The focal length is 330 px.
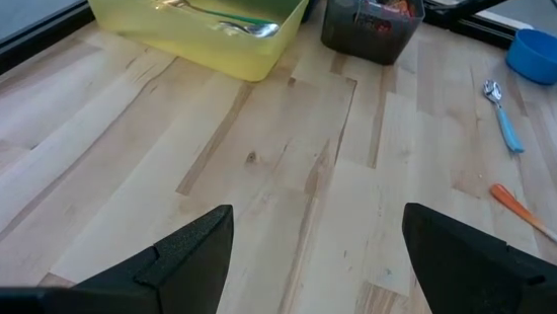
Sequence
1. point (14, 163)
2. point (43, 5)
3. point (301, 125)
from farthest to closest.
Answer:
point (43, 5) → point (301, 125) → point (14, 163)

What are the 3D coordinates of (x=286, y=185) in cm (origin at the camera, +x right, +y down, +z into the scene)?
(0.8, 2.8, 31.9)

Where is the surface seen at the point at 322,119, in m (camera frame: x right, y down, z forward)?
(0.053, -0.045, 0.392)

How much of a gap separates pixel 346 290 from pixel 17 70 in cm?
40.2

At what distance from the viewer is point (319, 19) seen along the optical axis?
559mm

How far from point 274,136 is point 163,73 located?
0.158 metres

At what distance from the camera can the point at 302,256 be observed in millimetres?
273

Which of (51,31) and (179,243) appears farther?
(51,31)

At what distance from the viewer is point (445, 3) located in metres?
0.655

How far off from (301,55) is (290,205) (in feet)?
0.853

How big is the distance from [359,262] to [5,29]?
2.154 metres

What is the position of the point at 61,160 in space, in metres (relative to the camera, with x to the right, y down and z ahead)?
(-0.192, 0.003, 0.295)

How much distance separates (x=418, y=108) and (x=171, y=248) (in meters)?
0.434

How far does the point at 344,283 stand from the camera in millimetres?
264

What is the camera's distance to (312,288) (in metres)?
0.257

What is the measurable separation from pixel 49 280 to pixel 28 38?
0.283 m

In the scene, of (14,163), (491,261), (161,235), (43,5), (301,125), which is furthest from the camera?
(43,5)

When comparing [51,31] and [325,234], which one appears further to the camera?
[51,31]

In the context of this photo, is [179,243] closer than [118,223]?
Yes

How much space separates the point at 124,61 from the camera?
398 mm

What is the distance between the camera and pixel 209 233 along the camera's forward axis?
0.271 feet

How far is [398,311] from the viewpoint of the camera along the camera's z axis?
0.255 metres

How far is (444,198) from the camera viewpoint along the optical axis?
0.341 metres
